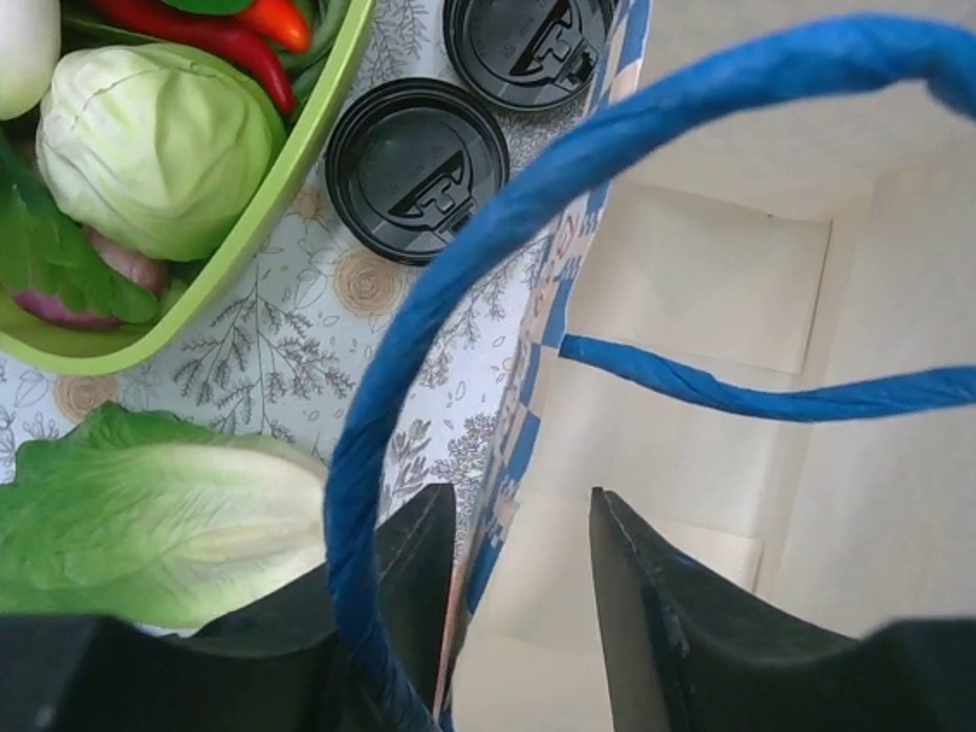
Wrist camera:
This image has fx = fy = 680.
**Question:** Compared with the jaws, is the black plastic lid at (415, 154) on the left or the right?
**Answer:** It's left for the black plastic lid at (415, 154).

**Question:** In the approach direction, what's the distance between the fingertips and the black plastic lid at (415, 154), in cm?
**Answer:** Roughly 24.9 centimeters ahead of the tips.

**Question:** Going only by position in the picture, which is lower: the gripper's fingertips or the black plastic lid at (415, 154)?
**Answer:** The gripper's fingertips are lower in the picture.

